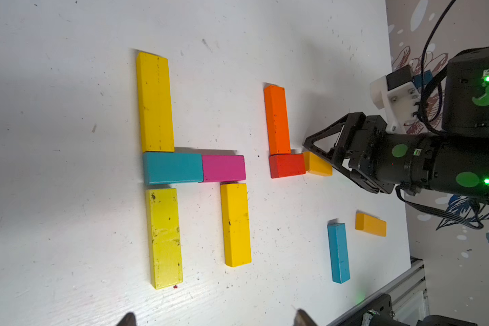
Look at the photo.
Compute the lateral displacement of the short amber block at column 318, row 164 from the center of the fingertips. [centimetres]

16.1 to the right

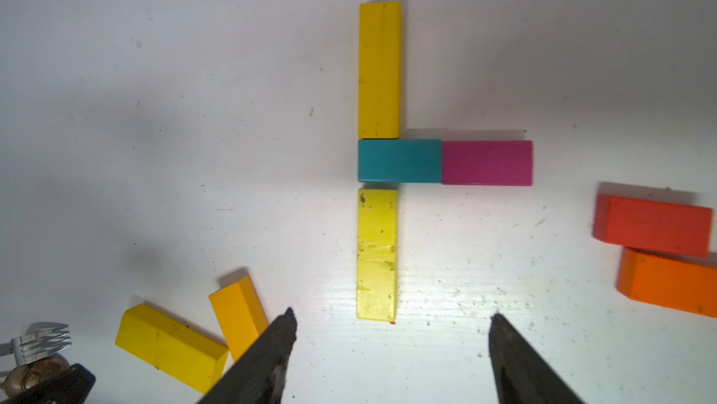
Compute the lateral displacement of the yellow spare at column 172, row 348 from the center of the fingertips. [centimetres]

17.2 to the left

